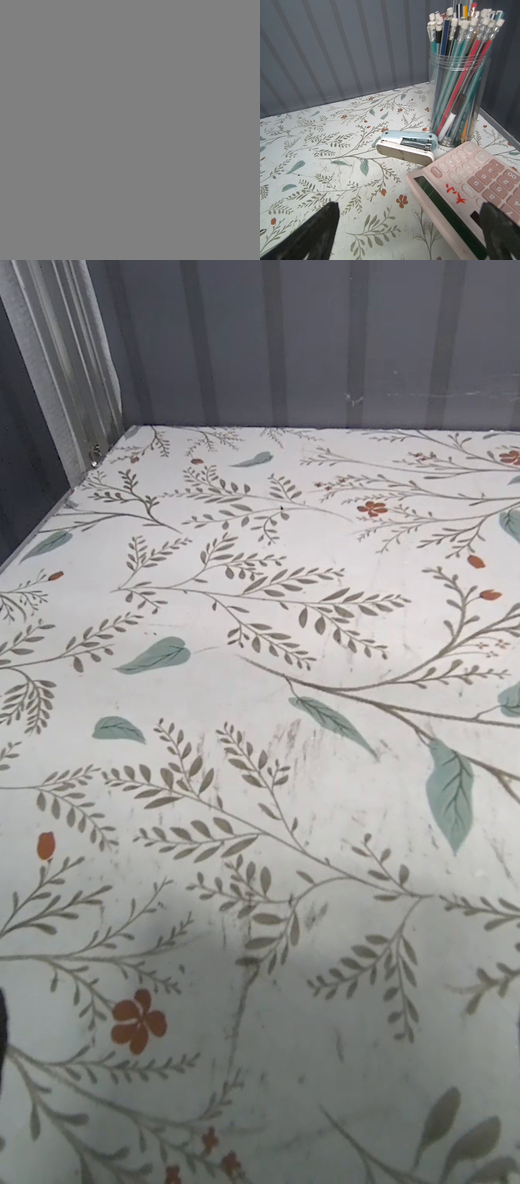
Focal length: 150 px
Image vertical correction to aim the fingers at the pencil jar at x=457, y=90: Up
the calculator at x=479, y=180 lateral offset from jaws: Right 4 inches
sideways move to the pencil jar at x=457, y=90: Right 3 inches
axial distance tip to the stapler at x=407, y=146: 6 inches
